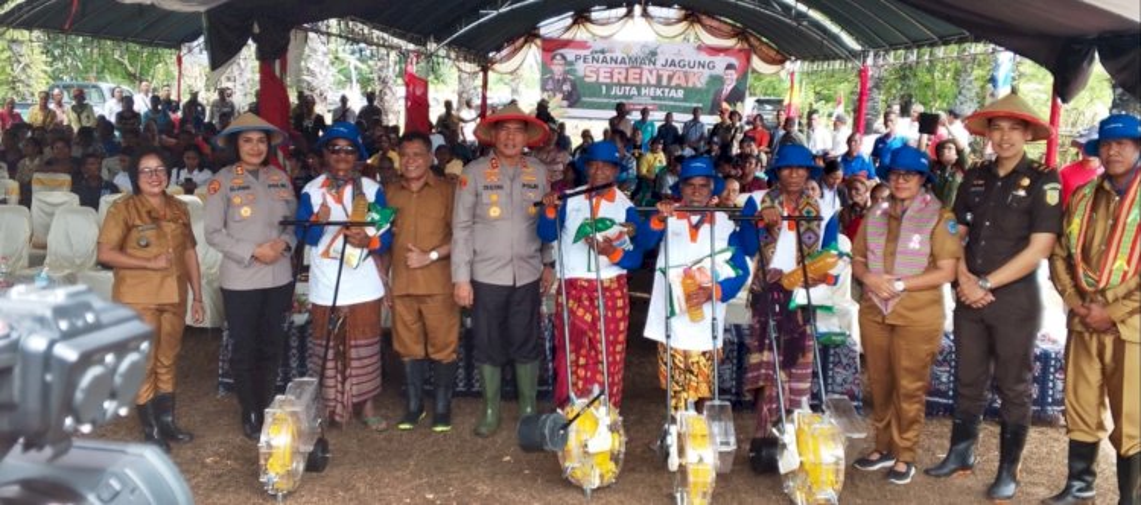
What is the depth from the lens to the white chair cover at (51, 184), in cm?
835.9
